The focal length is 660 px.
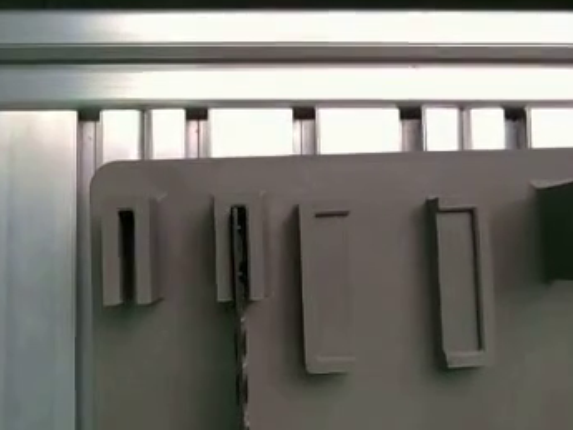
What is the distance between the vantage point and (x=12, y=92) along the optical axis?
235 millimetres

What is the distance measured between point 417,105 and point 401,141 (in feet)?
0.050

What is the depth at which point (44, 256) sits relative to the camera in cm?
23.2

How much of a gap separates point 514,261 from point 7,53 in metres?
0.200

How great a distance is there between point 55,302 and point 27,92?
78 millimetres

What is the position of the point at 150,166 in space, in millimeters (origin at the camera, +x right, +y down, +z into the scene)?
(-48, -17, 231)

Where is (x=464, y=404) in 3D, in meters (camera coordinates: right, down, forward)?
(0.062, 0.067, 0.236)

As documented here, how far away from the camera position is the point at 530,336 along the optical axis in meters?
0.239

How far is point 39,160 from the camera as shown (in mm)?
234

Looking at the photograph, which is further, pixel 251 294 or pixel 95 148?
pixel 95 148

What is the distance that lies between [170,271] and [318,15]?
109mm

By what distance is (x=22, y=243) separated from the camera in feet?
0.761

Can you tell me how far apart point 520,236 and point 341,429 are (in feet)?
0.308

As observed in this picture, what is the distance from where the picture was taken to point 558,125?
0.252 metres

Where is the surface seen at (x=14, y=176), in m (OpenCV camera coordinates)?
(-0.099, -0.014, 0.233)

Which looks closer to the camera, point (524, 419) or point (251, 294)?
point (251, 294)

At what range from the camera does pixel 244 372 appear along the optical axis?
0.226 metres

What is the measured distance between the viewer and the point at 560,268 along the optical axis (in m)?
0.232

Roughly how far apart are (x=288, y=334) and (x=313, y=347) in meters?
0.014

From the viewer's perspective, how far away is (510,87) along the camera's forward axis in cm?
25.2
